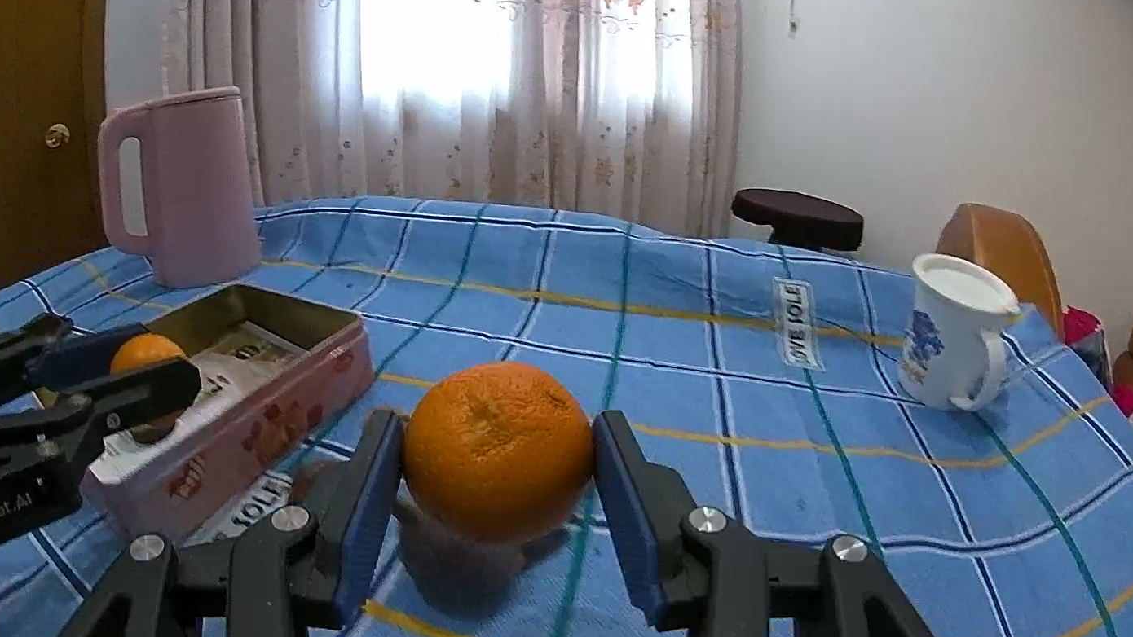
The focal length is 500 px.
**need width of the big orange at pixel [499, 439]
In centimetres, please. No need to be exact.**
approx. 4 cm

**Estimate depth: the dark stool. In centimetres, please. No need to be exact.**
approx. 167 cm

**Tell me how far it is between the pink jug at pixel [200, 234] and the dark stool at pixel [807, 222]. In centimetres, please. No need to be exact.**
approx. 196 cm

**How far back from the lens is the pink jug (centimetres)? No need to be exact.**
approx. 48 cm

